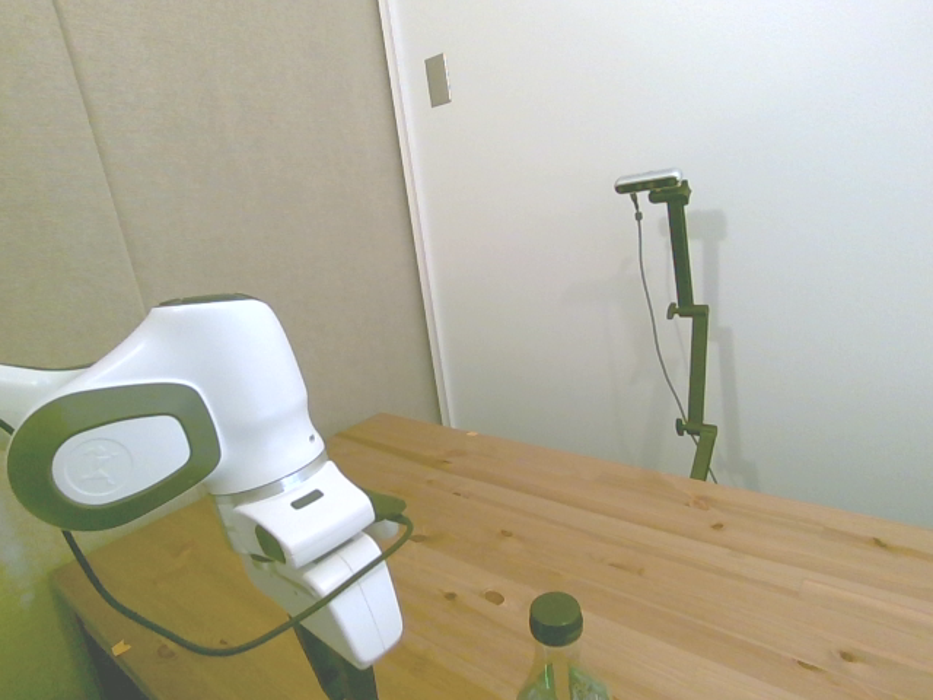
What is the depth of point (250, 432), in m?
0.377
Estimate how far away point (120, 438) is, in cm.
32.9
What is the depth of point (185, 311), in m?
0.364
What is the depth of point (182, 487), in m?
0.352
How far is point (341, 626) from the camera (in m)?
0.354
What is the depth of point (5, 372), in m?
0.408
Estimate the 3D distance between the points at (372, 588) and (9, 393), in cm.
29.5
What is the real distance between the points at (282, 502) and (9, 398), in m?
0.214
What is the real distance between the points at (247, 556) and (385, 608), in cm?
18.0
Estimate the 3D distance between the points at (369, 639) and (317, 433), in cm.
14.5
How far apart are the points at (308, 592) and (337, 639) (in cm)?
3.8
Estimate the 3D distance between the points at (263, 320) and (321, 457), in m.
0.107
